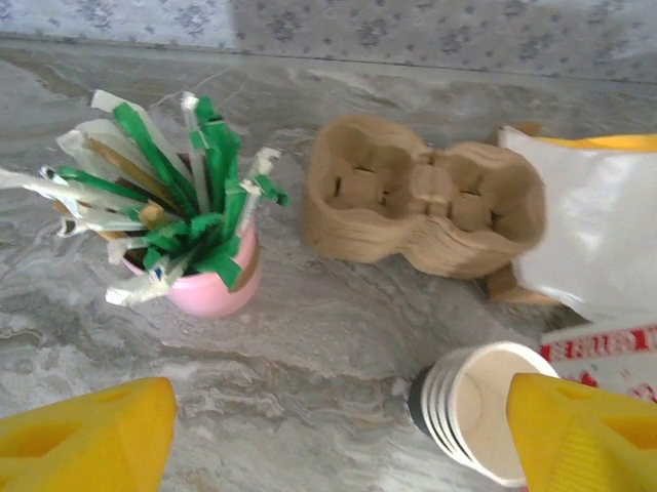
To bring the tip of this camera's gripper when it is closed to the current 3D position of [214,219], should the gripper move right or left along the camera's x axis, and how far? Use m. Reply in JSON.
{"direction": "left", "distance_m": 0.072}

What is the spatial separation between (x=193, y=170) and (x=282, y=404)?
0.799 ft

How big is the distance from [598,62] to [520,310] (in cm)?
40.9

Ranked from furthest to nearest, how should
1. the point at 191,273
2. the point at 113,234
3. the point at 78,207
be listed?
the point at 191,273, the point at 113,234, the point at 78,207

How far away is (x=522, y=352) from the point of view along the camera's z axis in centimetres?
28.9

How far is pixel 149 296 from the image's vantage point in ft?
0.766

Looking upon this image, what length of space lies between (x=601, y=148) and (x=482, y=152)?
8.97 inches

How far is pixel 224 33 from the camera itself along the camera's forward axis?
0.529 m

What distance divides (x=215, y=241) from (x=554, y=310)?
394mm

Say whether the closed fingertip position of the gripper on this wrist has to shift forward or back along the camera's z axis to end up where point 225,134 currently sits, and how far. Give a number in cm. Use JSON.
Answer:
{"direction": "forward", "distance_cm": 18.4}

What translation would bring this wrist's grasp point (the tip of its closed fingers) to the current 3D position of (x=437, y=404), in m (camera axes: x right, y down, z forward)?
(0.075, 0.081, 0.202)

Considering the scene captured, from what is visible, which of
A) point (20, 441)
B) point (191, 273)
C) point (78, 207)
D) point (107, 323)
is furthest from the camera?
point (107, 323)

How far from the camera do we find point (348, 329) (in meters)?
0.435

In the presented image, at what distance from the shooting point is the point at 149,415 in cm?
8.2

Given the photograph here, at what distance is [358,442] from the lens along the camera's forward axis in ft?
1.309

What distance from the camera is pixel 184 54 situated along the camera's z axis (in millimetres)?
534

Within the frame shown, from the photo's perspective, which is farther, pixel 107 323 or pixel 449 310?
pixel 449 310

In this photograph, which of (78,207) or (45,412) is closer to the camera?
(45,412)

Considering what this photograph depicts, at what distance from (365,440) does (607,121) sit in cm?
54.9

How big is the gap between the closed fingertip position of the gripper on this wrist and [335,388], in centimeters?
33.9

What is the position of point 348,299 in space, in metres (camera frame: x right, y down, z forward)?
(0.017, 0.059, 0.446)

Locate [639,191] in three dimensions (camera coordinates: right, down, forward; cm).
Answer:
(35.6, -6.5, 46.3)

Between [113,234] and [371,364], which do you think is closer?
[113,234]

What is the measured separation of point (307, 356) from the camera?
42.1 centimetres

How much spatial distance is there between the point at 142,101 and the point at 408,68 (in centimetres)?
36.0

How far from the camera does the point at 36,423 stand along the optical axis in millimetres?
71

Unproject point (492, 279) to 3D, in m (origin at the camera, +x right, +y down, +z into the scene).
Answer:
(0.179, 0.037, 0.452)
